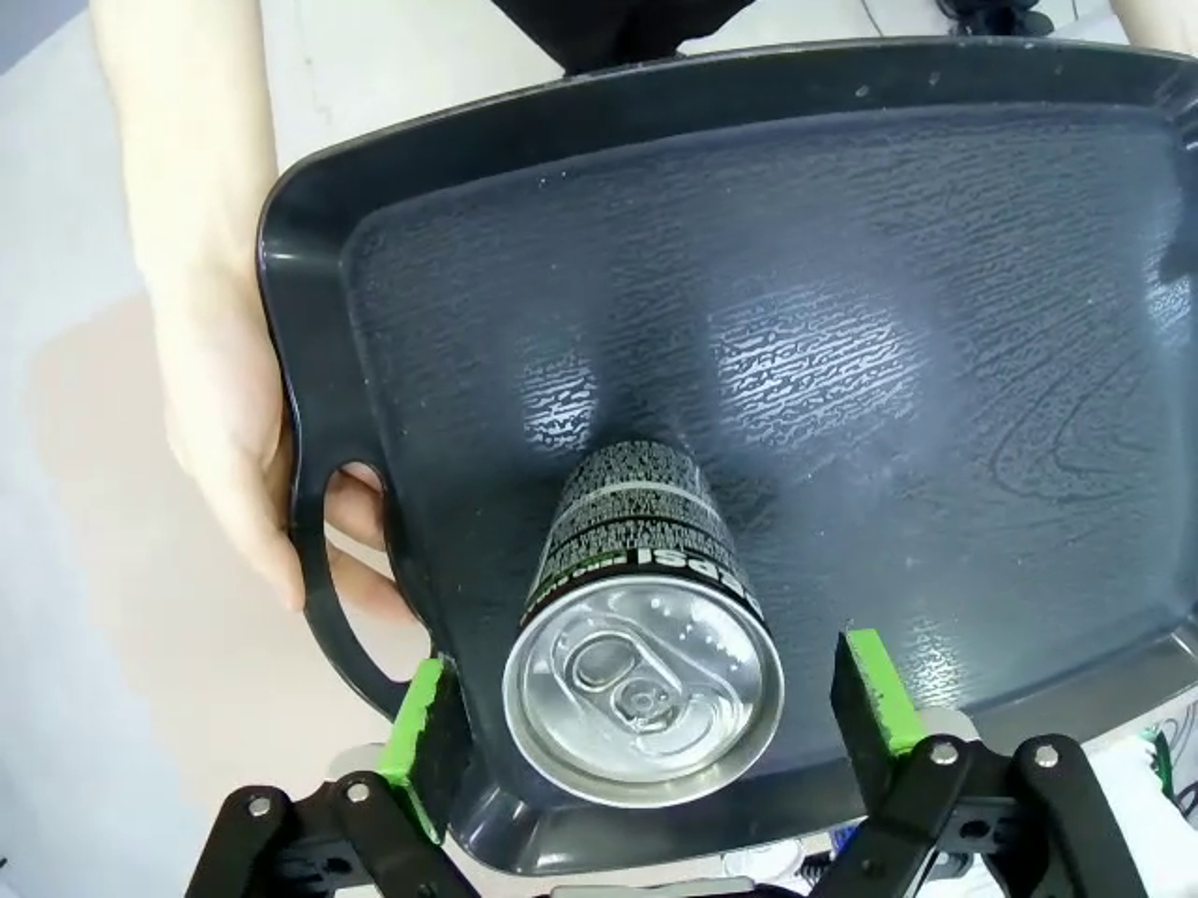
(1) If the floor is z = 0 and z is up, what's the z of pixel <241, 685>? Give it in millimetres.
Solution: approximately 0 mm
